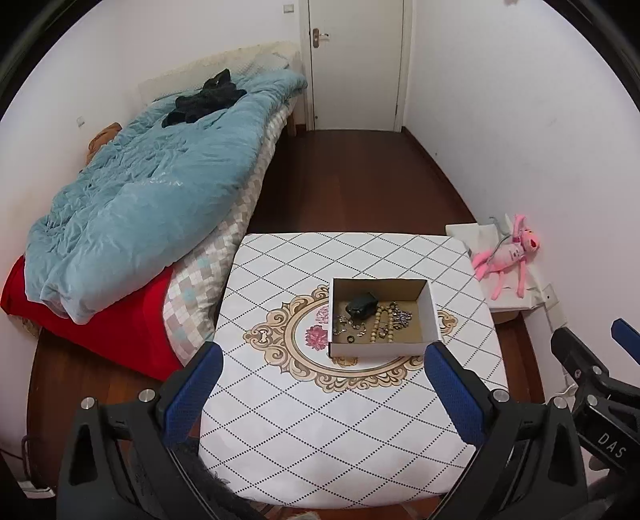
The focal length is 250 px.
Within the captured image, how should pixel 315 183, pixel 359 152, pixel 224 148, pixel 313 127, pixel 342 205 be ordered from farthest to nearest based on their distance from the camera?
1. pixel 313 127
2. pixel 359 152
3. pixel 315 183
4. pixel 342 205
5. pixel 224 148

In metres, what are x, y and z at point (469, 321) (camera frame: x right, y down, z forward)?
(0.299, 0.101, 0.427)

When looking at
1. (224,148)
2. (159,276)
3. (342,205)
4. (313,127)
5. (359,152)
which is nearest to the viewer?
(159,276)

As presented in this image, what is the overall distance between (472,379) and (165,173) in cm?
69.9

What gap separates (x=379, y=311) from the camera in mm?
444

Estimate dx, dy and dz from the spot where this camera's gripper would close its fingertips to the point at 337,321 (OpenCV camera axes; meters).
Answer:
(0.029, 0.055, 0.311)

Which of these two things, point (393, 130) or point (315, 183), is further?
point (393, 130)

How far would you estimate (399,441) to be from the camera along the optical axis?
1.008 ft

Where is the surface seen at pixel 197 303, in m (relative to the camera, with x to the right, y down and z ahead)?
(-0.259, 0.066, 0.461)

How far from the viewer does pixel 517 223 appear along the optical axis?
73.9 cm

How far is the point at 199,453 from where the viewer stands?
28.8cm

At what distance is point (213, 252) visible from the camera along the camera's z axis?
53.8 centimetres

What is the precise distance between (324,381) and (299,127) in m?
2.276

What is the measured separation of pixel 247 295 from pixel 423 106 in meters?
1.956

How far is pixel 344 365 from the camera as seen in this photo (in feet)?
1.287

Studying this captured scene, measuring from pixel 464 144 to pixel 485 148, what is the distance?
0.214 meters

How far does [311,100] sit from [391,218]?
1440mm

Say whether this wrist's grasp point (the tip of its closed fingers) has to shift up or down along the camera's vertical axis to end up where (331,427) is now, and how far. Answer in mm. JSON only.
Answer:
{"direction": "down", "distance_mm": 208}

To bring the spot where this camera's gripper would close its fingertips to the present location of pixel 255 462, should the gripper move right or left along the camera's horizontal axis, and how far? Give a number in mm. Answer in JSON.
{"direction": "left", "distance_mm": 104}

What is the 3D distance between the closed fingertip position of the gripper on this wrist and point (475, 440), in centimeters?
9.3

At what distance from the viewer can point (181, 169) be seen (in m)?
0.510

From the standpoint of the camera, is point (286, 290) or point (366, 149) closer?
point (286, 290)

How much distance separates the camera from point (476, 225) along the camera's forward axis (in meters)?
0.902

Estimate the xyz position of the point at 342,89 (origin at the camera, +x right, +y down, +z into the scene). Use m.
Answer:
(0.180, -1.610, 1.728)

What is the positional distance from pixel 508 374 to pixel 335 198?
126.7cm

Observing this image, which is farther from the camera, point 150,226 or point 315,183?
point 315,183

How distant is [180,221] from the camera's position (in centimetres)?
45.2
